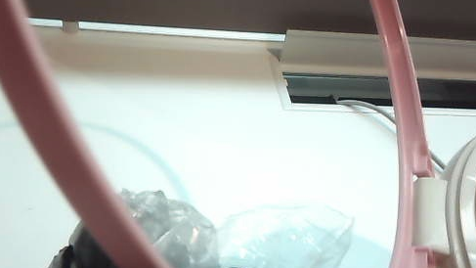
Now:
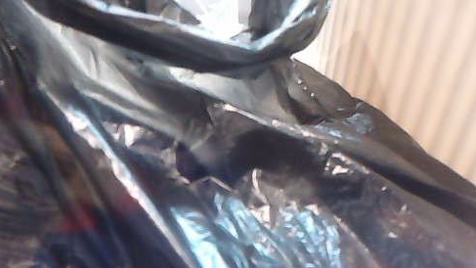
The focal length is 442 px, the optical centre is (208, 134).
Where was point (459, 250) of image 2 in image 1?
out of view
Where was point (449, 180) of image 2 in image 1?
out of view
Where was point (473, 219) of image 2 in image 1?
out of view
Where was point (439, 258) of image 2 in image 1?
out of view
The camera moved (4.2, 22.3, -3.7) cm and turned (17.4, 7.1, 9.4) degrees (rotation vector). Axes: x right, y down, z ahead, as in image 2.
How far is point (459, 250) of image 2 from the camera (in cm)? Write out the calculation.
Match in image 1: out of view, so can't triangulate
Depth by eye ≈ 14.6 cm
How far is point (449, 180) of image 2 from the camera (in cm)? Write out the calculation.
Match in image 1: out of view, so can't triangulate
Depth by eye ≈ 17.6 cm
